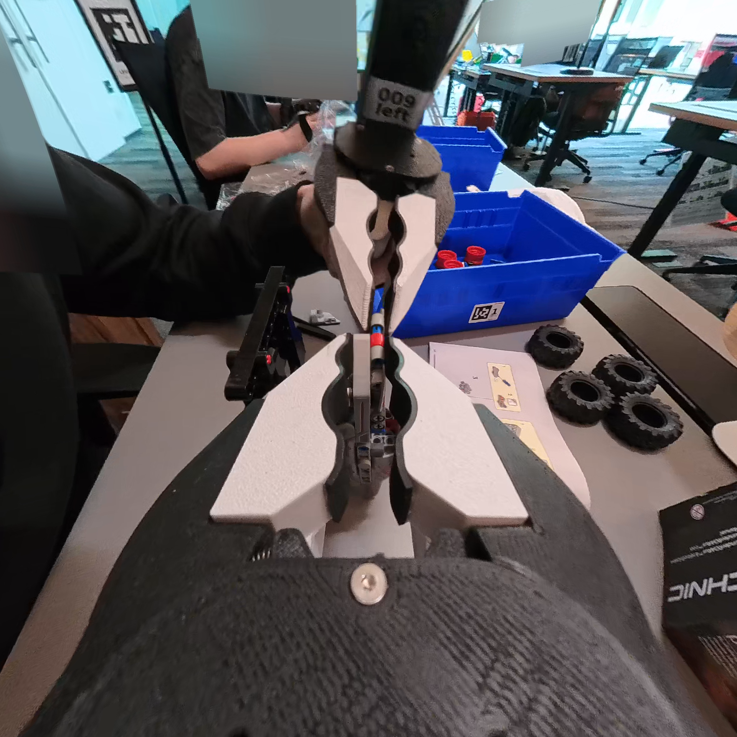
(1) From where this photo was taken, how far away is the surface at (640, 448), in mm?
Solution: 299 millimetres
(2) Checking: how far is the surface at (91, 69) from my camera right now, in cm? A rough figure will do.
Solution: 334 centimetres
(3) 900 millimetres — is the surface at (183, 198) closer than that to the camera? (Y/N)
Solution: N
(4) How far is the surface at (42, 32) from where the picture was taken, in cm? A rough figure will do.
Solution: 279 centimetres
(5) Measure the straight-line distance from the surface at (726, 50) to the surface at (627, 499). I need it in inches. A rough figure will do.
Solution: 196 inches
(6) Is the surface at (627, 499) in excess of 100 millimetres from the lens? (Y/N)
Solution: Y
